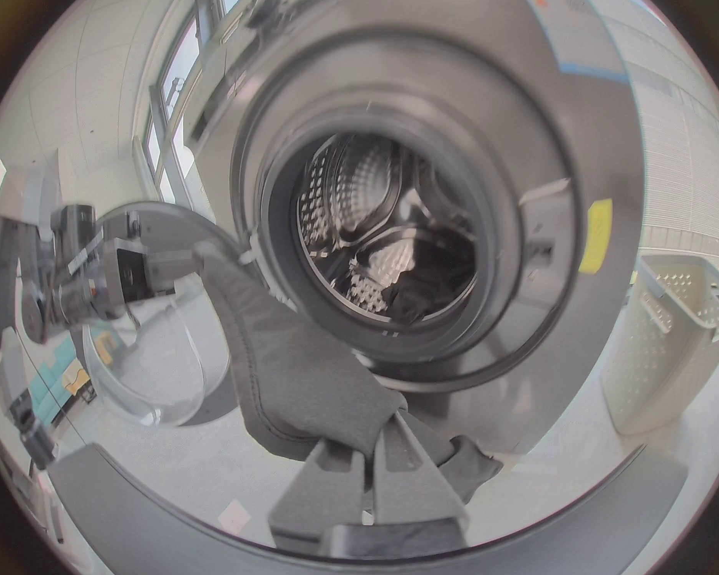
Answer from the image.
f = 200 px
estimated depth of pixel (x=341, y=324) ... 36.1 cm.
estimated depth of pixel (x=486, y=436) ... 28.3 cm.
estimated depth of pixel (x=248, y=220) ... 29.7 cm.
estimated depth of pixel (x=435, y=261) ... 45.4 cm.
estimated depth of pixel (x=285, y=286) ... 33.6 cm.
